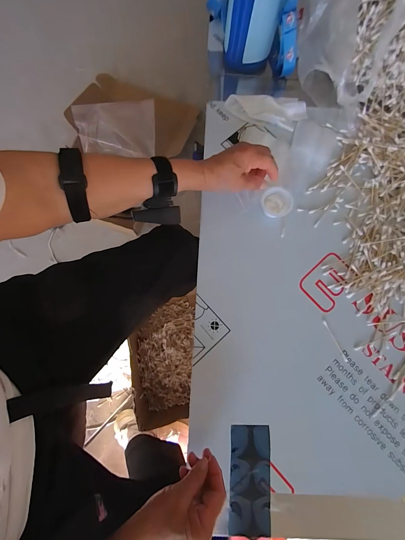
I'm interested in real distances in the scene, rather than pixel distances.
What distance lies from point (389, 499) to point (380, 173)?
51.8cm

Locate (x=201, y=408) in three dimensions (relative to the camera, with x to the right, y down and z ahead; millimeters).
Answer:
(-1, 211, 387)

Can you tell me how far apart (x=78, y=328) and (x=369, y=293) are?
48.0 cm

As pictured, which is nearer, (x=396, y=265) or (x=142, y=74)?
(x=396, y=265)

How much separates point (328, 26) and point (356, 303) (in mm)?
459

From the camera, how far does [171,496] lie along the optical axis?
0.297 meters

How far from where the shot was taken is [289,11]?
432 millimetres

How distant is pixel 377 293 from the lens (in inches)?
16.72

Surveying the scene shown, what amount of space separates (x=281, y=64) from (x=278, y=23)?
0.191 feet

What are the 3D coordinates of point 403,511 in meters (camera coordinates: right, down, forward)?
(0.292, 0.349, 0.367)

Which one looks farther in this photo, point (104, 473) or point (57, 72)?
point (57, 72)

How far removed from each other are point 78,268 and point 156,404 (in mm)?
541

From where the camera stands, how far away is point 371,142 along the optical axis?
0.467m

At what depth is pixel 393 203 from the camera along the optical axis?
453 millimetres

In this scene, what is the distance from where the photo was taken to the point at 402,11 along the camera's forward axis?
0.365 m

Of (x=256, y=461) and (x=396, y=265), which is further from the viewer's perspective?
(x=396, y=265)

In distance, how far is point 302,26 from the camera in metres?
0.451

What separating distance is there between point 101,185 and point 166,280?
0.200 meters

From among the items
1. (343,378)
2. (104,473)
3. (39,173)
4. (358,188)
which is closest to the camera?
(39,173)

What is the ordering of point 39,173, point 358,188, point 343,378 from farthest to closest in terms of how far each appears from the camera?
1. point 358,188
2. point 343,378
3. point 39,173

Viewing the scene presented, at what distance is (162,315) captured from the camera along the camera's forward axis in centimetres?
82.4

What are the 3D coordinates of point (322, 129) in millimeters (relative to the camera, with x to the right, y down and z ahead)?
(230, -269, 486)

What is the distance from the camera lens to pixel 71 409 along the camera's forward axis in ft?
1.360
